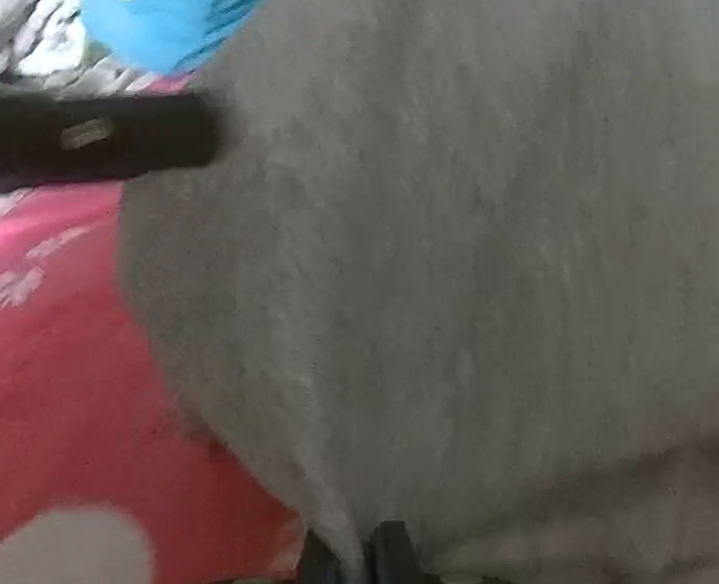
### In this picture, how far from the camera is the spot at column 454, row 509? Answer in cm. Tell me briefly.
12.9cm from the camera.

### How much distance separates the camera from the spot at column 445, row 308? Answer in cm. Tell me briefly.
Estimated at 13.9cm.

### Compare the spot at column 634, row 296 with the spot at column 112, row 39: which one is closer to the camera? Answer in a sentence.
Pretty sure it's the spot at column 634, row 296.

